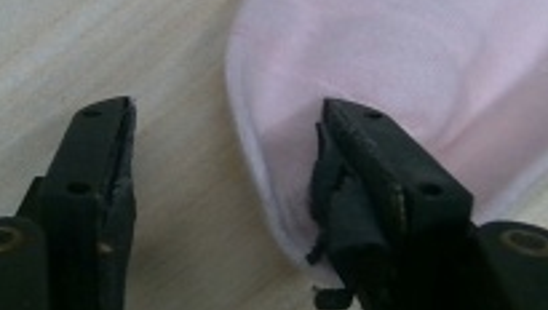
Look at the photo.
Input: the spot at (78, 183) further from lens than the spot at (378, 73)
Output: Nope.
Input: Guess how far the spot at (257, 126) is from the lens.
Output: 11.0 centimetres or so.
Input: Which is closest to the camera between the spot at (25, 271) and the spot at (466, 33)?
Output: The spot at (25, 271) sits closer.
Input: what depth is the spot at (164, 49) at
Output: I'd say 11.5 centimetres.
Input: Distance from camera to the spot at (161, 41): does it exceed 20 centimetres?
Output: Nope.
